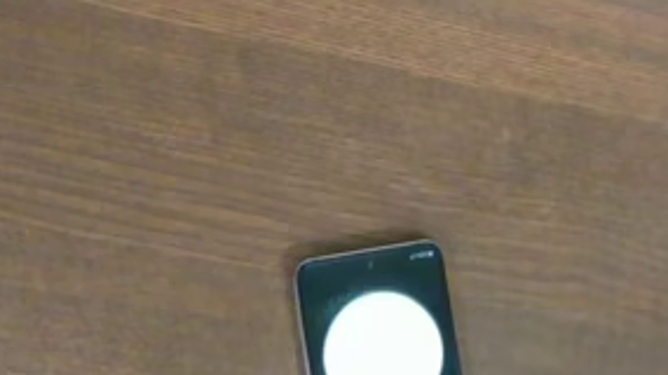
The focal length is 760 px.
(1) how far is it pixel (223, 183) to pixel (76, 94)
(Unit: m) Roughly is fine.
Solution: The distance is about 0.08 metres.
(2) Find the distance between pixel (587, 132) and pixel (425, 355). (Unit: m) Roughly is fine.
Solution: About 0.14 metres apart.
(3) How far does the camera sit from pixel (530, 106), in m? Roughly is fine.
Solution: Roughly 0.39 metres.
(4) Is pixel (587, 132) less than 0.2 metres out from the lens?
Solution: no
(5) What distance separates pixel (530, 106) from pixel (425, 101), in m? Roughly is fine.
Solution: It comes to 0.06 metres.
